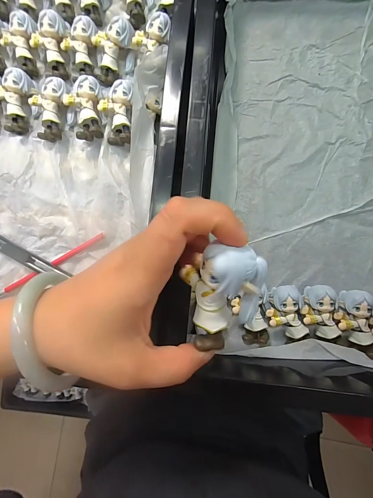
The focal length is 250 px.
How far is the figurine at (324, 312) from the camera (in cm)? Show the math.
Edges: (321, 285), (321, 339)
True size ≈ 5.5 cm
Size in pixels = 339 - 285 = 54 px
Distance from the camera = focal length × true size / size in pixels = 250 × 5.5 / 54 = 25.5 cm
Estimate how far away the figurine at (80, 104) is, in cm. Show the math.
Edges: (83, 74), (86, 141)
True size ≈ 6.8 cm
Size in pixels = √((86 - 83)² + (141 - 74)²) = 67 px
Distance from the camera = focal length × true size / size in pixels = 250 × 6.8 / 67 = 25.4 cm
